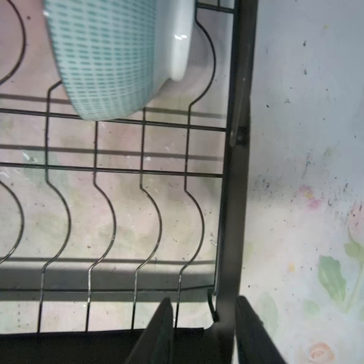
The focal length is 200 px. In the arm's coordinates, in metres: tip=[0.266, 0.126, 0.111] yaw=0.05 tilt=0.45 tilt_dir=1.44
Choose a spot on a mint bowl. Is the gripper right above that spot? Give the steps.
Mint bowl: at (107, 57)
Spot straight below the gripper: (192, 244)
Gap right in the picture: about -0.044 m
Gap up in the picture: about 0.107 m
Picture right, in the arm's axes = (cos(yaw), sin(yaw)) = (cos(0.05), sin(0.05)) = (0.999, 0.050)
Picture up, in the arm's axes = (-sin(yaw), cos(yaw)) = (-0.050, 0.999)
Move = gap right * picture right + gap up * picture up = -0.044 * (0.999, 0.050) + 0.107 * (-0.050, 0.999) = (-0.049, 0.105) m
Goal = tip + move = (0.266, 0.126) + (-0.049, 0.105) = (0.217, 0.231) m
Length of the move = sqrt((-0.049)^2 + 0.105^2) = 0.116 m
Lined up (within 0.02 m)? 0.116 >= 0.02, so no
